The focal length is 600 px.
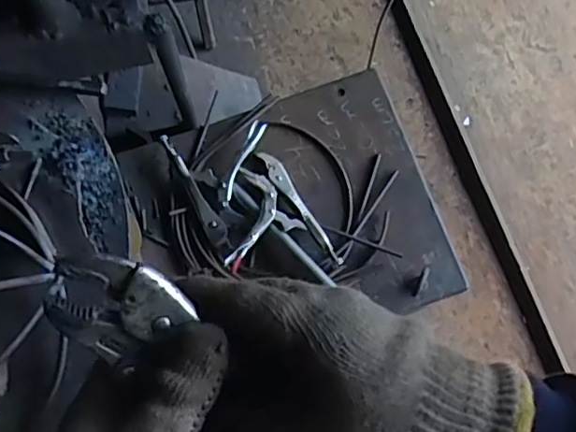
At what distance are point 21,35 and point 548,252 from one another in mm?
1111

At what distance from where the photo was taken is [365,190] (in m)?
0.782

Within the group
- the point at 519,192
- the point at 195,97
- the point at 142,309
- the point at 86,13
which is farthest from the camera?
the point at 519,192

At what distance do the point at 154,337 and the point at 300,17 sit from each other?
4.420 feet

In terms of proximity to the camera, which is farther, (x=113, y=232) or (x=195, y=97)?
(x=195, y=97)

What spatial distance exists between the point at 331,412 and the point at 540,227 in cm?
118.3

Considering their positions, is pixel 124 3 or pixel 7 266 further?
pixel 124 3

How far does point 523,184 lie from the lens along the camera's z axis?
1345 millimetres

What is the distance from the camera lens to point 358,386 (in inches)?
9.51

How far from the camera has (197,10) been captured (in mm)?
1389

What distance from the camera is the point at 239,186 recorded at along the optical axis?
0.774m

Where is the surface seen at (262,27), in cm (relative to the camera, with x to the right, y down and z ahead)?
(-6.3, -46.4, 148.8)

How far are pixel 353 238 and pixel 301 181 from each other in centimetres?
10.5

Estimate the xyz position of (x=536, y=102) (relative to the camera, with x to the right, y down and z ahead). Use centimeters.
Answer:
(58.2, -26.6, 142.5)

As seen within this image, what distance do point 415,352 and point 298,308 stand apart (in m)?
0.052

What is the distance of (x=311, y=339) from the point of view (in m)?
0.252

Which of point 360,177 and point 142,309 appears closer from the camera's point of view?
point 142,309

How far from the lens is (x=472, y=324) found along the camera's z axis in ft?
4.049

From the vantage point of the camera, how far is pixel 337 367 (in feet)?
0.803

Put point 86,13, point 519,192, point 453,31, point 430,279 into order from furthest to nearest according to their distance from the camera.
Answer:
point 453,31
point 519,192
point 430,279
point 86,13

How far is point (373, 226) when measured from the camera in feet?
2.511

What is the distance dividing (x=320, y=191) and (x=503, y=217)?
64.2 cm

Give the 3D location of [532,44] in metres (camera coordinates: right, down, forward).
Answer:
(0.602, -0.423, 1.498)
